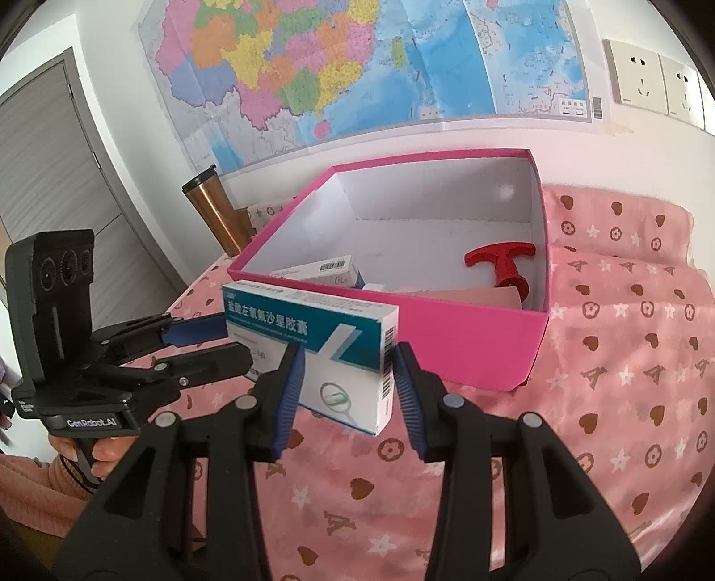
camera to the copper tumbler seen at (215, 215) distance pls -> Approximately 20.2 in.
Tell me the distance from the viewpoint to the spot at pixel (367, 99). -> 13.1 in or so.
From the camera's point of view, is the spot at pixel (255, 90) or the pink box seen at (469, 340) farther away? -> The spot at pixel (255, 90), I'd say.
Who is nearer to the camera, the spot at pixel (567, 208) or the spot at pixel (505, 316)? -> The spot at pixel (505, 316), it seems.
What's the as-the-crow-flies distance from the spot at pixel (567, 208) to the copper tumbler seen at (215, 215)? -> roughly 24.0 in
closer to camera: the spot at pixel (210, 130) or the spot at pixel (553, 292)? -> The spot at pixel (553, 292) is nearer the lens.
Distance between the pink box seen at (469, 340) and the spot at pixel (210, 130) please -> It's about 26.8 in.
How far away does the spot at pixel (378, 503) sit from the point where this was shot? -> 5.9 in, roughly.
